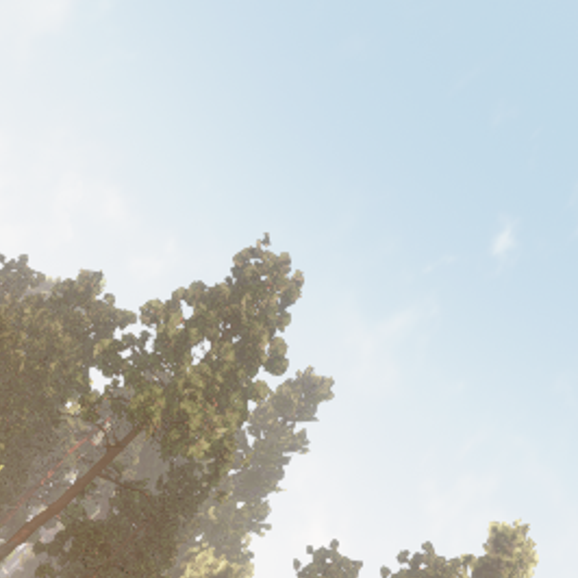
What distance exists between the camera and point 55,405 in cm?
7446

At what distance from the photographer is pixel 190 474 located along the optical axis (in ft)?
235

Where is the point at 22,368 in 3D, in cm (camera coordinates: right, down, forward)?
(-2479, 750, 6704)

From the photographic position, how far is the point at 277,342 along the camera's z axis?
245 feet

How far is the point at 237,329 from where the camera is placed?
2994 inches

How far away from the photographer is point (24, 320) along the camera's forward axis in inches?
2762

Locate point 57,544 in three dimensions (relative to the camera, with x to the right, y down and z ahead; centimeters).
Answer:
(-2037, 2279, 6332)

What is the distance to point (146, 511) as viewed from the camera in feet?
222

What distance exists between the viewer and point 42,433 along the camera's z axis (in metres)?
74.8

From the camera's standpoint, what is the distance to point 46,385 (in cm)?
7068

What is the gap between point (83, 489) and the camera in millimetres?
69480
